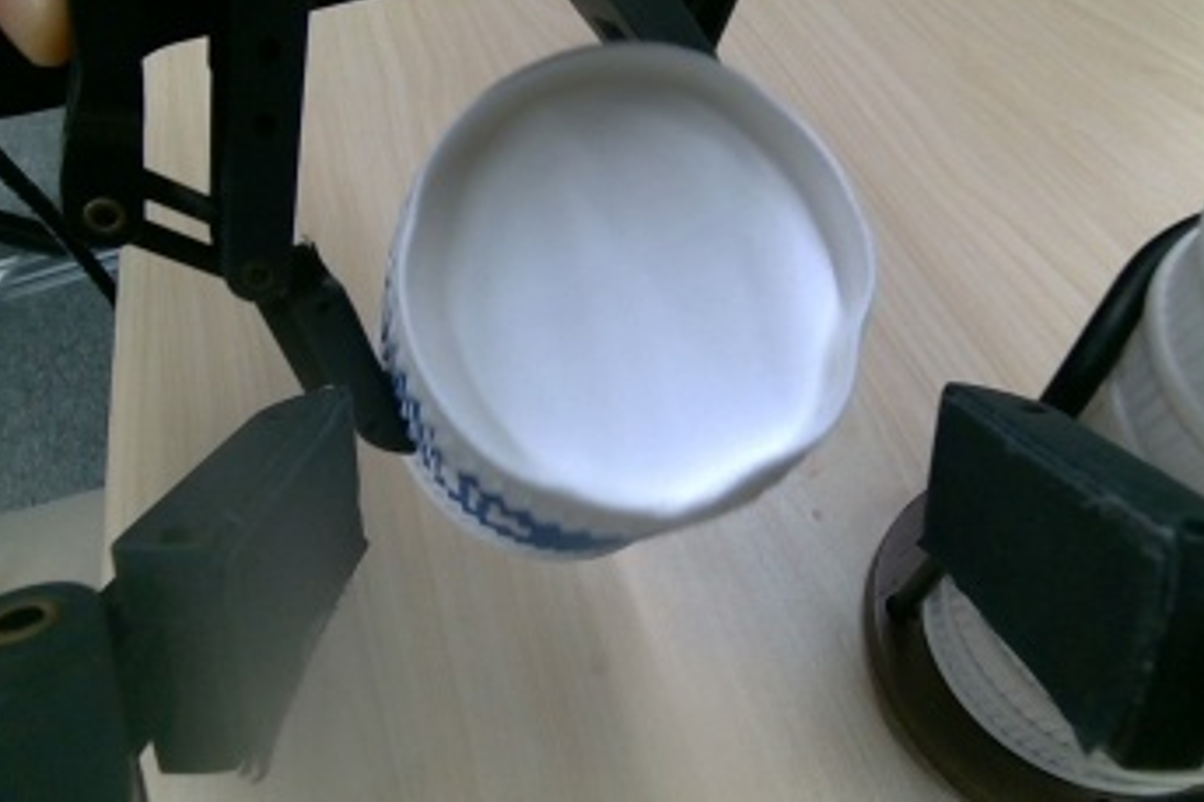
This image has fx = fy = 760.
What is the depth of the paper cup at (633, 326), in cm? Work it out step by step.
Actual span ≈ 6.1 cm
Opposite edges: (546, 61), (698, 520)
Span in pixels = √((698 - 546)² + (520 - 61)²) = 484 px
Distance from the camera = focal length × actual span / span in pixels = 760 × 6.1 / 484 = 9.6 cm
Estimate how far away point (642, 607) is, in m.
0.234
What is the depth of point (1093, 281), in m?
0.293
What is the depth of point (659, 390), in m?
0.095
